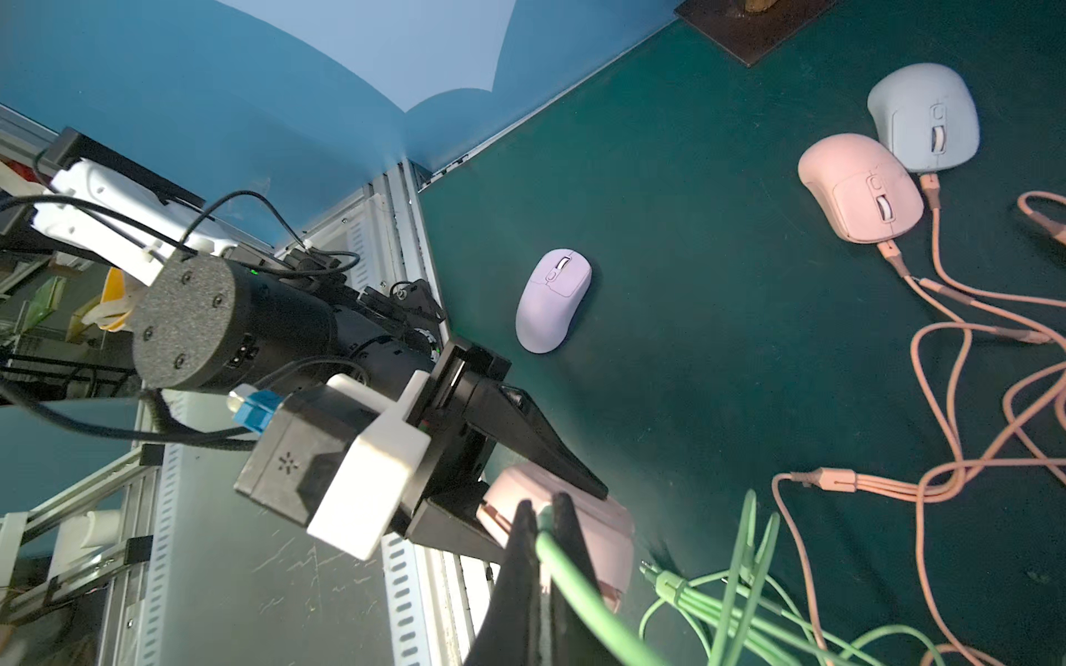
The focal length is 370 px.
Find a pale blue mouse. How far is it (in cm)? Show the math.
Location: (926, 120)
Opposite edges: (907, 65), (943, 169)
Size in pixels = √((943 - 907)² + (169 - 65)²) = 110 px
Real size ≈ 10.0 cm
Depth = focal length · real size / size in pixels = 370 · 10.0 / 110 = 33.6 cm
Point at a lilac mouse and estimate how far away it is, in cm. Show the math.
Location: (553, 300)
Opposite edges: (527, 350), (574, 251)
Size in pixels = √((574 - 527)² + (350 - 251)²) = 110 px
Real size ≈ 11.2 cm
Depth = focal length · real size / size in pixels = 370 · 11.2 / 110 = 37.7 cm
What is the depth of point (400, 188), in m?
0.583
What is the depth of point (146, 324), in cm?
17.0
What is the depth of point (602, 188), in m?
0.452
